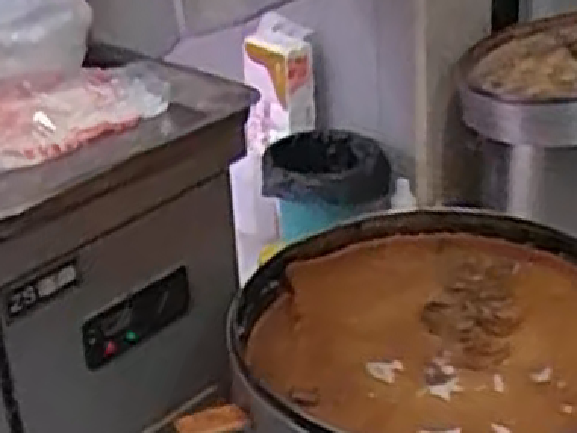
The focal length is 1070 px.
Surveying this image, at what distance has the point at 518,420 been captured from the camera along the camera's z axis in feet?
3.594

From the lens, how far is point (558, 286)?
121.4cm

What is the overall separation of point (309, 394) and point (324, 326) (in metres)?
0.102

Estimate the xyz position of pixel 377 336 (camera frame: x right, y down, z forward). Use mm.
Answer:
(100, 135, 1203)

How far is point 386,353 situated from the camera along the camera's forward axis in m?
1.191

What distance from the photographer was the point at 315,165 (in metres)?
1.956

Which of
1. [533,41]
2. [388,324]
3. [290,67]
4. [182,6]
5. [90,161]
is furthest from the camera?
[290,67]

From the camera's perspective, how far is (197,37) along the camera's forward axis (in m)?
1.742

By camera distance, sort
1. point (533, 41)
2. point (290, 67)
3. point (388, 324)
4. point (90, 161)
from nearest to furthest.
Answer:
point (90, 161), point (388, 324), point (533, 41), point (290, 67)

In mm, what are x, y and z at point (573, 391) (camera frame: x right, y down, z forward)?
(315, 194, 1180)

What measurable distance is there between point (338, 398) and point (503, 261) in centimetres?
25.8

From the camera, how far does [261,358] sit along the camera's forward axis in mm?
1238

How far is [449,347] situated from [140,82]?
1.454ft

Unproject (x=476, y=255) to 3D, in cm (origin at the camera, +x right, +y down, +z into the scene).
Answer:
(22.1, 4.5, 125.2)

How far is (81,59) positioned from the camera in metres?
1.092

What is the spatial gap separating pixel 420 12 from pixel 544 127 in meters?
0.613

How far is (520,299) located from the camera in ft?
3.979

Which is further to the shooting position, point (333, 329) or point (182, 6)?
point (182, 6)

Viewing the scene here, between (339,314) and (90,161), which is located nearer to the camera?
(90,161)

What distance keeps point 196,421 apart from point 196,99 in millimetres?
334

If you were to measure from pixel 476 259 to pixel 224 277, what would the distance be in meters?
0.295

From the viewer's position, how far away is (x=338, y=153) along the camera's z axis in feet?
6.387

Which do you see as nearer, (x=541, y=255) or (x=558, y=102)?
(x=541, y=255)
